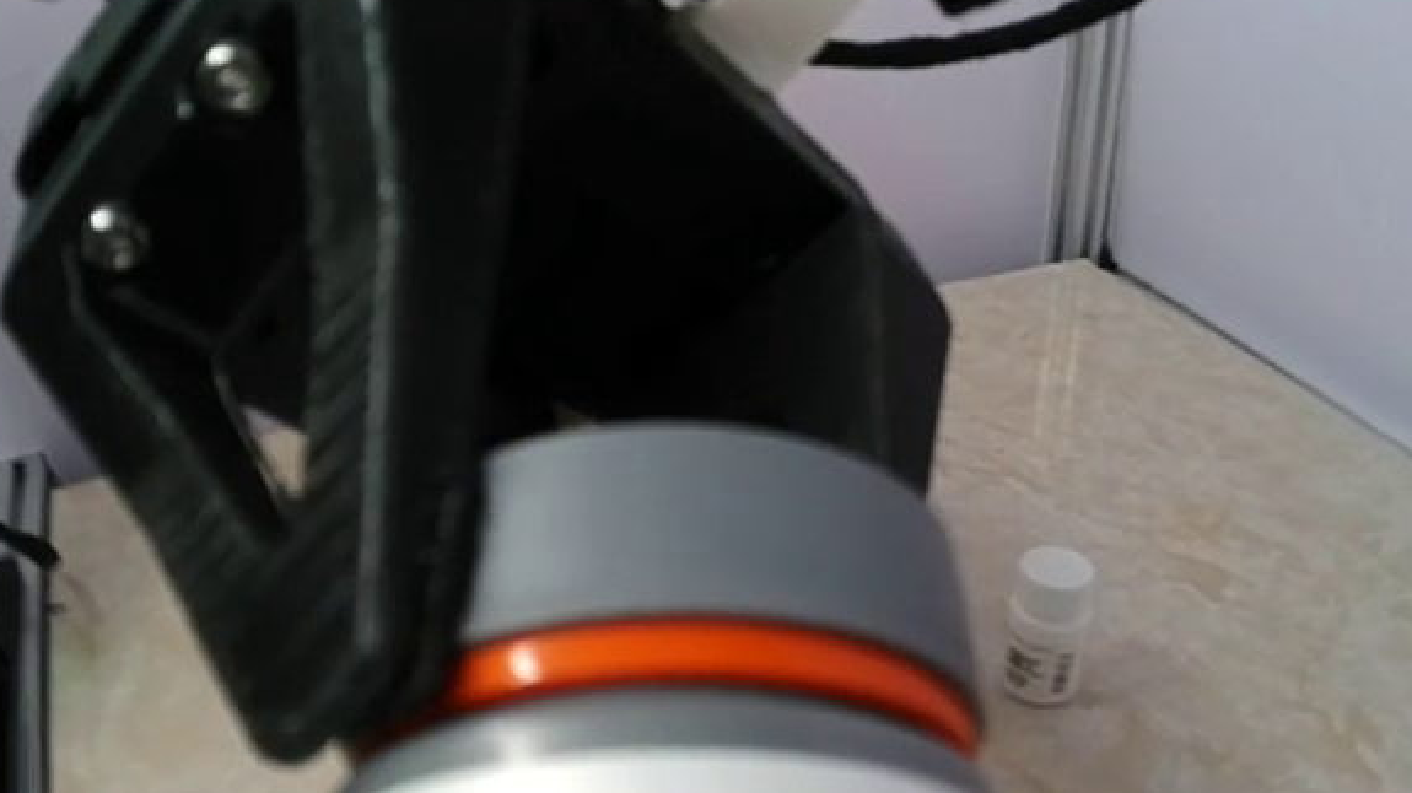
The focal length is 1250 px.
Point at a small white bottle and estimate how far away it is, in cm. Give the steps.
Position in the image: (1049, 607)
Edge pixels: (1032, 704), (1062, 547)
Apparent size = √((1062 − 1032)² + (704 − 547)²) = 160 px
Real size ≈ 6.5 cm
Distance = focal length × real size ÷ apparent size = 1250 × 6.5 ÷ 160 = 50.8 cm
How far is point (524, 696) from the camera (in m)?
0.076
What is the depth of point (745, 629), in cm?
7.7
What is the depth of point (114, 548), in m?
0.621
